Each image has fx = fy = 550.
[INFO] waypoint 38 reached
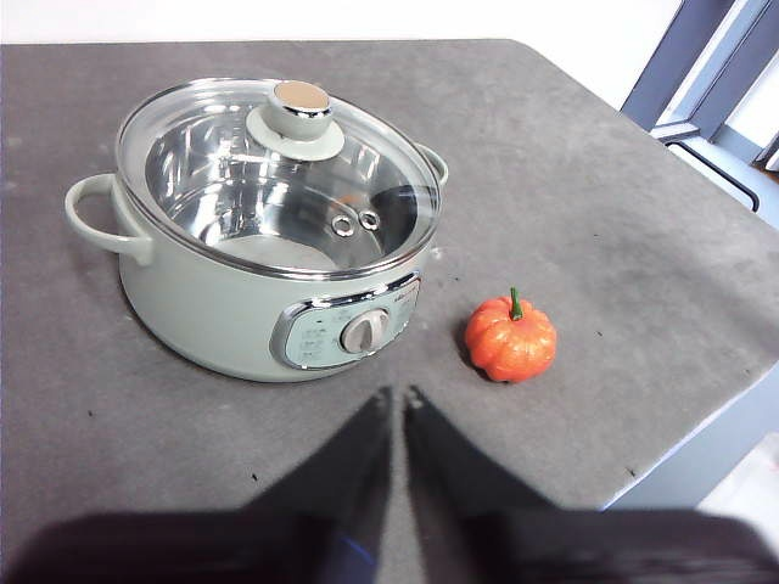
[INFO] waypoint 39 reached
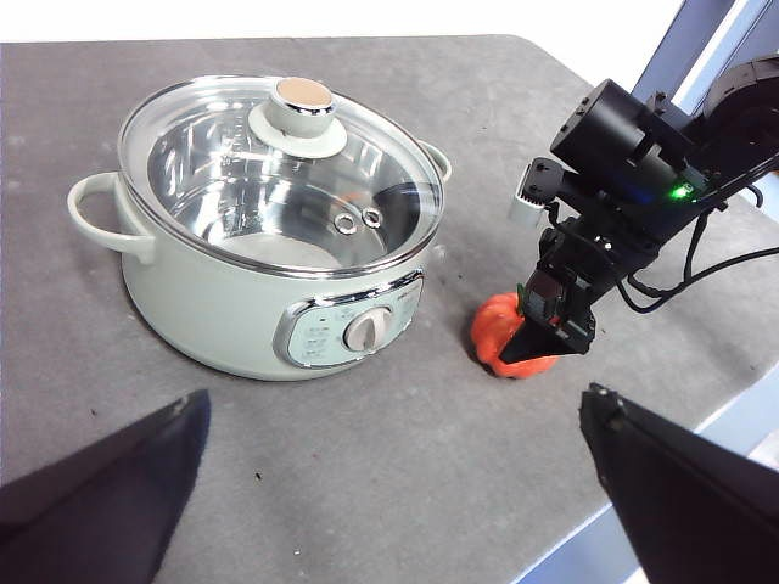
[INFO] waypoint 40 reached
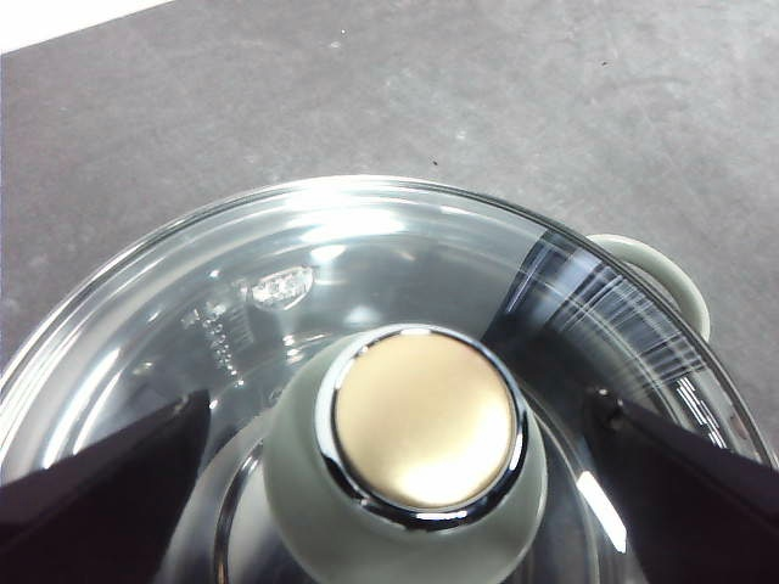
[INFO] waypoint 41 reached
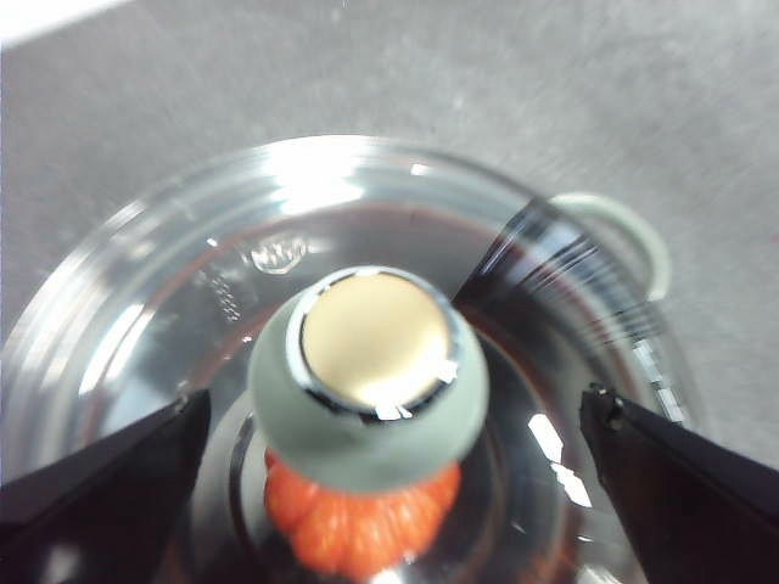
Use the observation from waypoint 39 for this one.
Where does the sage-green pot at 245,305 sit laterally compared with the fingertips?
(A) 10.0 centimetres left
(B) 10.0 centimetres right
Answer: (A) 10.0 centimetres left
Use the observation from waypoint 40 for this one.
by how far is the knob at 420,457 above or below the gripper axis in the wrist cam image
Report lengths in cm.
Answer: 0.3 centimetres down
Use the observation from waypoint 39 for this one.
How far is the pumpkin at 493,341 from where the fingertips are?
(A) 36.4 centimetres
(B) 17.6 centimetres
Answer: (A) 36.4 centimetres
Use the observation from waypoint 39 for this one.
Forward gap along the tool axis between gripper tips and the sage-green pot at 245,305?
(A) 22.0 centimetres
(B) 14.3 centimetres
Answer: (A) 22.0 centimetres
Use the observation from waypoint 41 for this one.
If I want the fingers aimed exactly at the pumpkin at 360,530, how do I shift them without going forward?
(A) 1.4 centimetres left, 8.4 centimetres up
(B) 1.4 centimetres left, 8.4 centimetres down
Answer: (B) 1.4 centimetres left, 8.4 centimetres down
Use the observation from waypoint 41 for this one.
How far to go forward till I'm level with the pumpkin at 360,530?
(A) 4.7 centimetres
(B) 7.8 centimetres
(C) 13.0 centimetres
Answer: (A) 4.7 centimetres
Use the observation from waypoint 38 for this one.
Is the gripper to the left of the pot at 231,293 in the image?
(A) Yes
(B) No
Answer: (B) No
